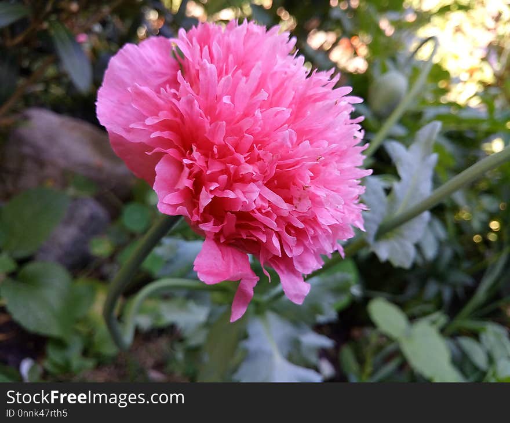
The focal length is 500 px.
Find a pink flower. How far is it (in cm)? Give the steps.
Position in the image: (239, 149)
Edges: (146, 40), (329, 255)
Apparent size = sqrt((329 - 146)**2 + (255 - 40)**2) = 282 px
Real size ~ 9.1 cm
Distance from the camera = focal length * real size / apparent size = 500 * 9.1 / 282 = 16.1 cm
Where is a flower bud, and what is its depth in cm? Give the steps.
Position in the image: (387, 93)
Edges: (374, 113), (399, 72)
Apparent size = sqrt((399 - 374)**2 + (113 - 72)**2) = 48 px
Real size ~ 3.2 cm
Distance from the camera = focal length * real size / apparent size = 500 * 3.2 / 48 = 33.3 cm
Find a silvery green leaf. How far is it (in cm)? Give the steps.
Position in the image: (402, 198)
Edges: (385, 261), (424, 126)
Apparent size = sqrt((424 - 385)**2 + (261 - 126)**2) = 141 px
Real size ~ 6.1 cm
Distance from the camera = focal length * real size / apparent size = 500 * 6.1 / 141 = 21.6 cm
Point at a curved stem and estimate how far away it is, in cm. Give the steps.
Position in the image: (130, 272)
Edges: (108, 329), (164, 214)
Apparent size = sqrt((164 - 108)**2 + (329 - 214)**2) = 128 px
Real size ~ 4.8 cm
Distance from the camera = focal length * real size / apparent size = 500 * 4.8 / 128 = 18.8 cm
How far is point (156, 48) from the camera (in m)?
0.17
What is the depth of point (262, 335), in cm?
24.1
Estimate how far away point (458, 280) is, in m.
0.40
